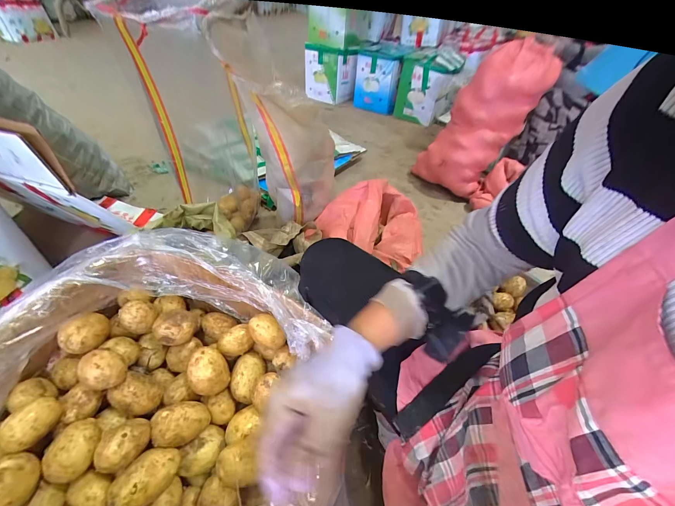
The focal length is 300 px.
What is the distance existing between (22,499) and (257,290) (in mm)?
368

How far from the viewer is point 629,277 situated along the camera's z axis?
0.599ft

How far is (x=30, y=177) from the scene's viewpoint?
64.8 centimetres

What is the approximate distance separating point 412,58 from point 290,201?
1.95m

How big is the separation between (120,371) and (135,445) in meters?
0.10

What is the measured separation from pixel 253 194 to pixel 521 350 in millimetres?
1041

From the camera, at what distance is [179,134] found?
113.4 centimetres

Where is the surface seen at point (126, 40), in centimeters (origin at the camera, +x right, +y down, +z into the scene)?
(-42.7, -43.0, 60.2)

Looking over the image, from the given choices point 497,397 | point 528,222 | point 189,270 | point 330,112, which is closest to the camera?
point 528,222

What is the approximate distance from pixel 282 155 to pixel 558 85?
118.2cm

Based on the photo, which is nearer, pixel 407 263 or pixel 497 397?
pixel 497 397

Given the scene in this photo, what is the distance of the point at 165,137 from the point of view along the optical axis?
776 millimetres

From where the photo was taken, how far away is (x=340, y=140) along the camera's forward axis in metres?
1.44

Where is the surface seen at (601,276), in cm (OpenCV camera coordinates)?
(17.6, 1.6, 19.9)

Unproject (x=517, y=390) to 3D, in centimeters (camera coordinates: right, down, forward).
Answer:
(14.8, 11.3, 24.4)

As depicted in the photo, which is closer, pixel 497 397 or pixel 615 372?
pixel 615 372

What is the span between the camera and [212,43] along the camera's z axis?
1.619 feet

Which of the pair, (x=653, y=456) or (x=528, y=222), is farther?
(x=528, y=222)

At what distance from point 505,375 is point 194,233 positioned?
0.53m

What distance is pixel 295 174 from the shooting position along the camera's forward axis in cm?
70.8

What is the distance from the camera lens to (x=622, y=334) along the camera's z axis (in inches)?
6.67

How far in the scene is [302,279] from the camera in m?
0.49

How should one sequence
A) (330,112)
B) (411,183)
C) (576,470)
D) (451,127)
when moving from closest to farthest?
(576,470)
(451,127)
(411,183)
(330,112)
